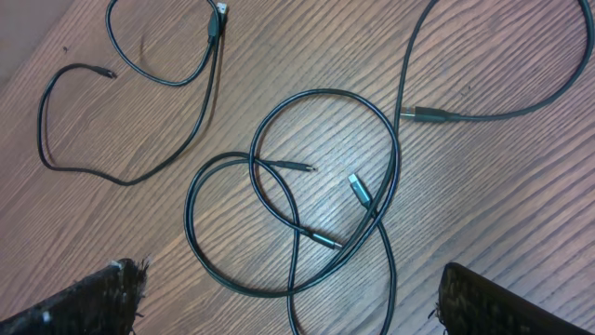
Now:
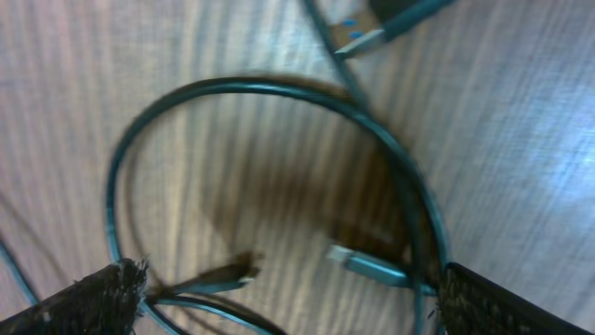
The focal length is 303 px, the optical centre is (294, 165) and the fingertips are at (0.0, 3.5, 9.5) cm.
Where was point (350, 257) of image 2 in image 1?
[355, 181]
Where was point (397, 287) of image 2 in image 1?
[363, 205]
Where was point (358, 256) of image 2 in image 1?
[358, 183]
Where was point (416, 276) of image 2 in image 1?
[372, 205]
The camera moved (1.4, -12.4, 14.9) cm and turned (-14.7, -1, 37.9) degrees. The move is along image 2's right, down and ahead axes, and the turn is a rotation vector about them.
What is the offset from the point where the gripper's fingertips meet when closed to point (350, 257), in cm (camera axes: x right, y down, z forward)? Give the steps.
In image 1: (355, 181)
Lens distortion: small
With the camera's turn undone = (355, 181) rotated by (14.7, 1, -37.9) degrees = (334, 63)
Shift in y = 63 - 257 = -194 px
Pixels from centre = 63 - 165 = -102 px
Depth = (focal length * move down - pixels from centre * move ahead) / shift = (303 * (-12.4) - (-102) * 14.9) / (-194) = (-3757.2 - (-1519.8)) / (-194) = -2237.4 / (-194) = 11.5 cm
Right of the camera = (x - centre x) * depth / focal length = (350 - 294) * 11.5 / 303 = 2.1 cm
Down from the camera = (y - centre y) * depth / focal length = (257 - 165) * 11.5 / 303 = 3.5 cm
From the fingertips = (right, down, depth) - fingertips = (2.1, 3.5, 11.5) - (0.0, 3.5, 9.5) = (2.1, 0.0, 2.0) cm
Between the fingers? no
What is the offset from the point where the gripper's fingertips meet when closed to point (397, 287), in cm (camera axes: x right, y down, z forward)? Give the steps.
In image 1: (363, 205)
Lens distortion: small
With the camera's turn undone = (363, 205) rotated by (14.7, 1, -37.9) degrees = (355, 79)
Shift in y = 79 - 287 = -208 px
Pixels from centre = 79 - 165 = -86 px
Depth = (focal length * move down - pixels from centre * move ahead) / shift = (303 * (-12.4) - (-86) * 14.9) / (-208) = (-3757.2 - (-1281.4)) / (-208) = -2475.8 / (-208) = 11.9 cm
Right of the camera = (x - centre x) * depth / focal length = (397 - 294) * 11.9 / 303 = 4.0 cm
Down from the camera = (y - centre y) * depth / focal length = (287 - 165) * 11.9 / 303 = 4.8 cm
From the fingertips = (right, down, depth) - fingertips = (4.0, 4.8, 11.9) - (0.0, 3.5, 9.5) = (4.0, 1.3, 2.4) cm
Between the fingers? no
